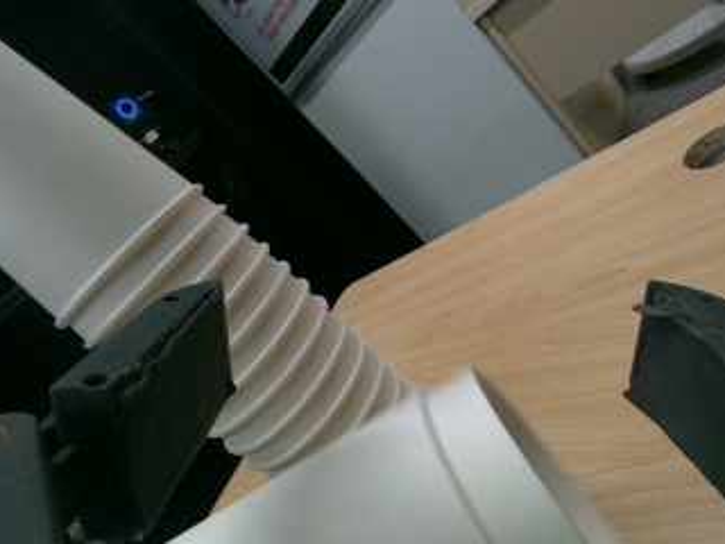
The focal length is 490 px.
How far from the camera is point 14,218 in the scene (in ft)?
0.636

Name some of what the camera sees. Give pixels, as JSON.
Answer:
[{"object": "cup", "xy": [406, 481]}]

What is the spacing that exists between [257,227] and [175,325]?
1.605m

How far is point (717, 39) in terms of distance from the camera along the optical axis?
1638 millimetres

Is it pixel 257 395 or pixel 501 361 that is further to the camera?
pixel 501 361

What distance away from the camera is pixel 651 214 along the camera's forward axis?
34.9cm

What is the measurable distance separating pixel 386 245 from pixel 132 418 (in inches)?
65.40

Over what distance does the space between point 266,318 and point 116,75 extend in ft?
5.078

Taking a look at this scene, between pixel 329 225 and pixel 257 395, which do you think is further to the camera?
pixel 329 225

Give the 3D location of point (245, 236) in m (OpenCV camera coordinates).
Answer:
(-0.053, -0.016, 0.227)

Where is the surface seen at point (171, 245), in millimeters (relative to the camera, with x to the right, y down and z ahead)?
(-76, -10, 201)

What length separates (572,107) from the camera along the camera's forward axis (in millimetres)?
1568

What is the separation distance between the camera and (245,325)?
211 millimetres

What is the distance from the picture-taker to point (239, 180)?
161.3 cm

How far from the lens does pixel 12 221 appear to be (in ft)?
0.637

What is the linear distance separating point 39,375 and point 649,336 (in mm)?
1402

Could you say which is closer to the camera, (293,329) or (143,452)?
(143,452)

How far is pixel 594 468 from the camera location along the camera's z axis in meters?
0.246
